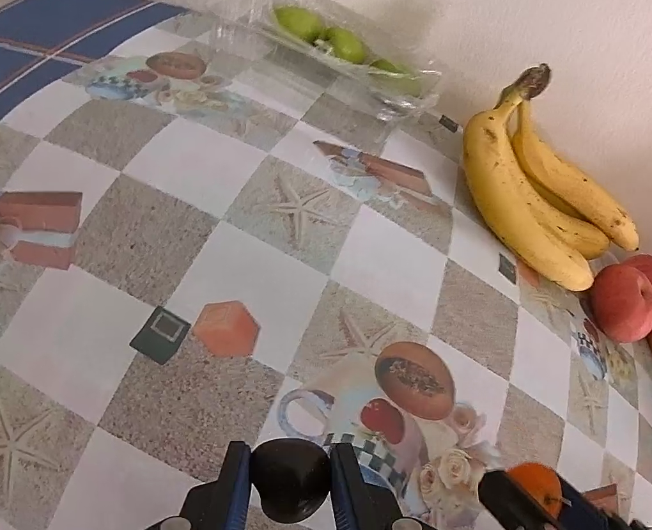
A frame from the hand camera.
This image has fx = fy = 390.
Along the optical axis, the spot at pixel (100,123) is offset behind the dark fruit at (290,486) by 118mm.
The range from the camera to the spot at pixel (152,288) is 176mm.
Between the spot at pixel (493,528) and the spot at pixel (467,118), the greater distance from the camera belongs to the spot at pixel (467,118).
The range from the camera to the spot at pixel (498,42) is 306mm.
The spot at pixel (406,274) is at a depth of 235mm.
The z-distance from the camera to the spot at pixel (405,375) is 201mm.
